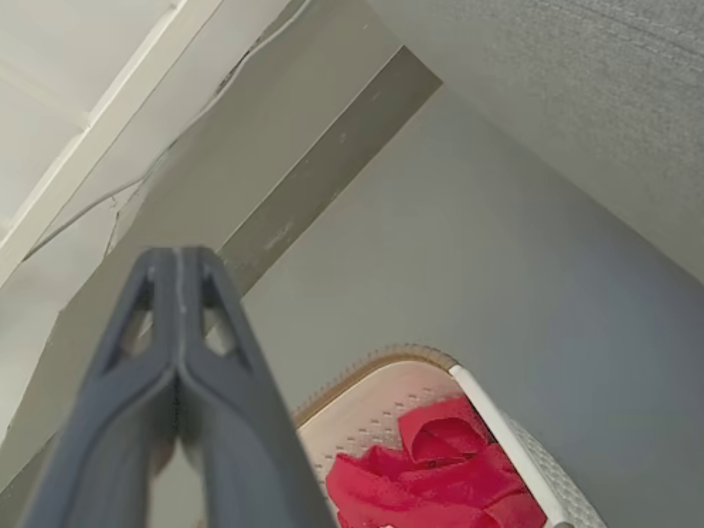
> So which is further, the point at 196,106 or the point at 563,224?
point at 196,106
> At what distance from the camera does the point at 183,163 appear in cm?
102.6
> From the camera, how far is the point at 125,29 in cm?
101.2
